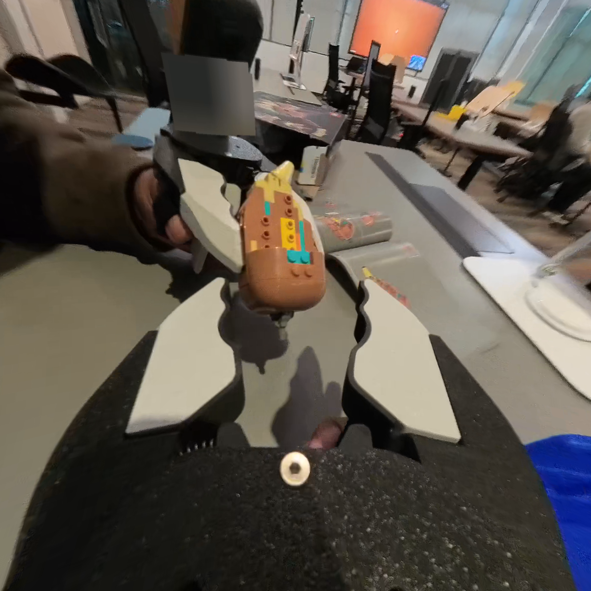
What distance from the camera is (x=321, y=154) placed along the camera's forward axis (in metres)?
0.427

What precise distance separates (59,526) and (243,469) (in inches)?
1.31

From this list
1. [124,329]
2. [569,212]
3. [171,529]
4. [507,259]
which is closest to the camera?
[171,529]

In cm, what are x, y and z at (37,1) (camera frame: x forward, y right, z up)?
(221.0, -230.0, 261.9)

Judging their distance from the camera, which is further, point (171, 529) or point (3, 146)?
point (3, 146)

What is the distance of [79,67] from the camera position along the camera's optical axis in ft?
1.245

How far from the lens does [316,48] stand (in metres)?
4.847

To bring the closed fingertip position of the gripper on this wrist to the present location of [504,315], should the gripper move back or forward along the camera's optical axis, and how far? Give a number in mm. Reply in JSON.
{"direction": "forward", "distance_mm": 165}

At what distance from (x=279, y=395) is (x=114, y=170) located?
234 millimetres

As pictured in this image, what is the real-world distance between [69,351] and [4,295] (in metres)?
0.087

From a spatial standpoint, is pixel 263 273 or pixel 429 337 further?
pixel 263 273

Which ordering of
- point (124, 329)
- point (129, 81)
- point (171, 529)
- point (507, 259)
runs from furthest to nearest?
point (129, 81)
point (507, 259)
point (124, 329)
point (171, 529)

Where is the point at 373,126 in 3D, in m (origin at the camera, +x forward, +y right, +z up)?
(2.139, 0.676, 1.457)

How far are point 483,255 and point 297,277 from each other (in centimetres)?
42.0

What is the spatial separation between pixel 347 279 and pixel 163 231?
0.676ft

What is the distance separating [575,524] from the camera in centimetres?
16.4

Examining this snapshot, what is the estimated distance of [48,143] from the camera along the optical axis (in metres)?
0.217

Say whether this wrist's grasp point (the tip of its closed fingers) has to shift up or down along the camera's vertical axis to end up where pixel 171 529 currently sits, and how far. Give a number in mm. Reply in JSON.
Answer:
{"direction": "down", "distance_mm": 48}

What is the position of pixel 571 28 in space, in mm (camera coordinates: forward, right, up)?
(4154, 4628, 4469)

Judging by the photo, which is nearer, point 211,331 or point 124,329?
point 211,331

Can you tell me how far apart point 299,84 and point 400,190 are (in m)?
1.956

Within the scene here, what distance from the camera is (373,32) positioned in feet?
14.004

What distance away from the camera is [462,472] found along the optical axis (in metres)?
0.054

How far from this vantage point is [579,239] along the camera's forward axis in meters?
0.333

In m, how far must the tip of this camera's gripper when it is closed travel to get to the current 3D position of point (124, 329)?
0.161

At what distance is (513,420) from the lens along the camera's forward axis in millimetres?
213

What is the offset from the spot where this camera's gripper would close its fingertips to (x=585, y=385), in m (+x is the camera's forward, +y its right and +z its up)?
(0.104, 0.292, -0.099)
